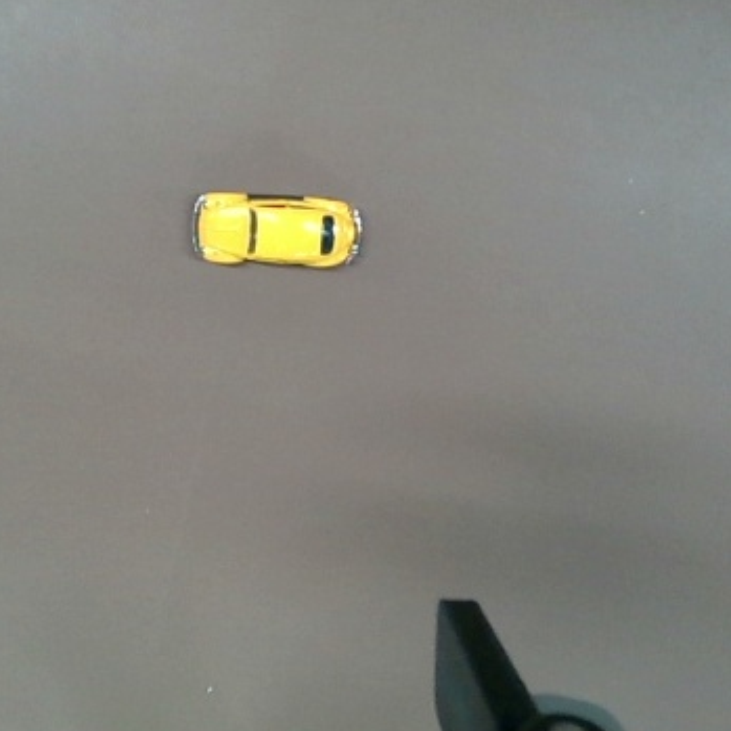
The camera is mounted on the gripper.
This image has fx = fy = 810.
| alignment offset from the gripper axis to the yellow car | Right: 0.00 m, up: 0.08 m. |
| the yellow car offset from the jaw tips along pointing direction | 0.38 m. |
